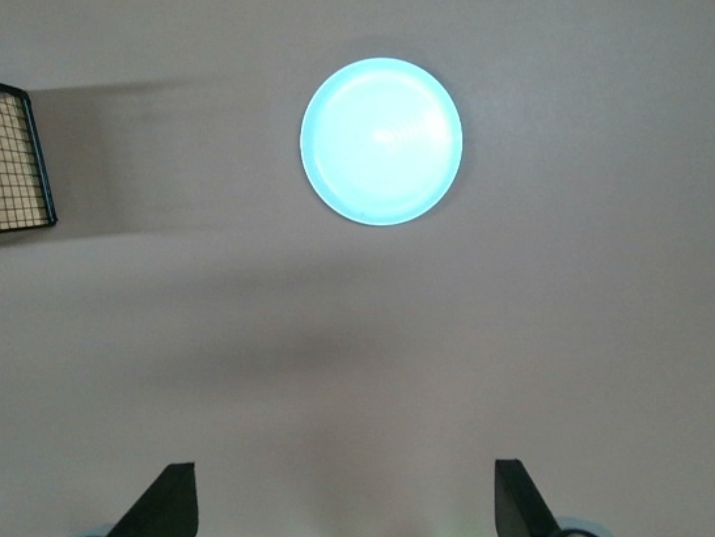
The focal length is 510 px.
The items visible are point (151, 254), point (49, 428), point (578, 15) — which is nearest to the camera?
point (578, 15)

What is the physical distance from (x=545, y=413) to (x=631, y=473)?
0.150m

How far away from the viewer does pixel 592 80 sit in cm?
57.0

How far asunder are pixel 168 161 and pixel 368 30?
27.9 cm

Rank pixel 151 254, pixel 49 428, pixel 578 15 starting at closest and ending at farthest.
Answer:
pixel 578 15
pixel 151 254
pixel 49 428

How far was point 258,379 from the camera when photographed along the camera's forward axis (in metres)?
0.660

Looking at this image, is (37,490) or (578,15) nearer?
(578,15)

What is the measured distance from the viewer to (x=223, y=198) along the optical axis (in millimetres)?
621

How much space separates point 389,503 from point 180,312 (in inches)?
14.96

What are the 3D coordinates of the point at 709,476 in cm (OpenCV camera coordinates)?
(47.2, 27.8, 64.4)

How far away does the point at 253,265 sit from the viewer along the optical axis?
0.634m

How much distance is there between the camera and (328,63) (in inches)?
23.10

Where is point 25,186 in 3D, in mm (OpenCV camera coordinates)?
(-391, -96, 614)

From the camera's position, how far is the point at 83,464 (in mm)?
698

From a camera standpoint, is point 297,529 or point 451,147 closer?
point 451,147

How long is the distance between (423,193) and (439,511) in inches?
16.98

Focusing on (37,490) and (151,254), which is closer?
(151,254)

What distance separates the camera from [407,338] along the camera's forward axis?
2.094 feet

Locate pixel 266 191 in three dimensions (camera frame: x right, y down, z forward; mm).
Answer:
(-109, -91, 617)

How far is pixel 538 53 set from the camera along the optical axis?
1.868 feet

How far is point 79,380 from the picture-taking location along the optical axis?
2.218 feet

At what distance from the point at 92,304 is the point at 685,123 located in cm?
75.3

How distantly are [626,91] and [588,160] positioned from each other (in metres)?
0.086
